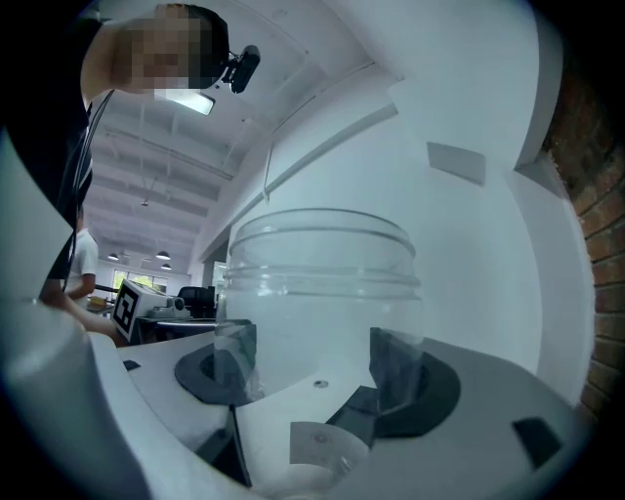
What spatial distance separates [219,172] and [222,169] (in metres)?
0.13

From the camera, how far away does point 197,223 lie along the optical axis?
15.240 feet

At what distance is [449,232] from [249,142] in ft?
9.33

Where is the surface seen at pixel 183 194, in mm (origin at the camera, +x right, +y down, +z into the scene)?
(-3591, -1530, 3147)

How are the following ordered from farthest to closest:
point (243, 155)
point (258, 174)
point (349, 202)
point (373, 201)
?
point (243, 155) → point (258, 174) → point (349, 202) → point (373, 201)

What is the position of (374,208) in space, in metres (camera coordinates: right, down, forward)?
(0.284, -0.193, 0.639)

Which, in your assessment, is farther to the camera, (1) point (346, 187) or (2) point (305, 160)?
(2) point (305, 160)

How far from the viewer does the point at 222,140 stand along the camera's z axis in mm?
1921

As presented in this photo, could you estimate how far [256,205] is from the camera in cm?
154.6

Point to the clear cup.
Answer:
(322,284)

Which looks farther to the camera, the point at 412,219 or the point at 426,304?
the point at 412,219

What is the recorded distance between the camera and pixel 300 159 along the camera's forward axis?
104.0 centimetres

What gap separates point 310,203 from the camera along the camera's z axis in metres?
0.94

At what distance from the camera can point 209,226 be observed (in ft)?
10.99

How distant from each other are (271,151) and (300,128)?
477 mm

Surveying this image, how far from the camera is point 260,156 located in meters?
1.74

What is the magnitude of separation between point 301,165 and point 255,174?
92.1 centimetres

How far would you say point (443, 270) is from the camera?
0.41m
